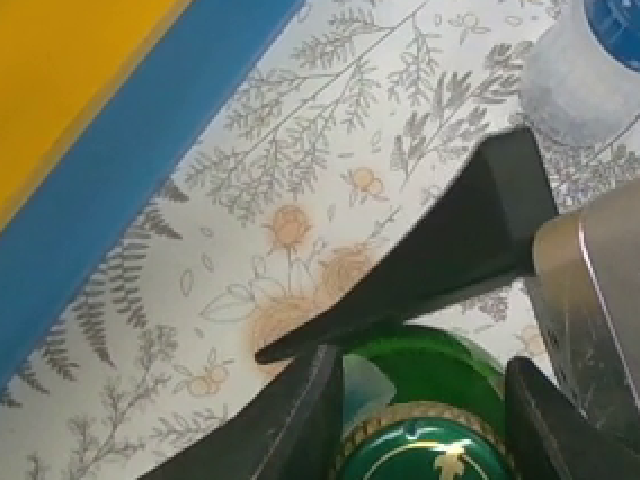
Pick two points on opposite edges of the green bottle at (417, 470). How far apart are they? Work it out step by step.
Real span ≈ 1.9 cm
Opposite edges: (332, 470), (514, 470)
Apparent span = 514 − 332 = 182 px
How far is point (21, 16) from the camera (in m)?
0.283
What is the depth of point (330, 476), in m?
0.091
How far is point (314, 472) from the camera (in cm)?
9.3
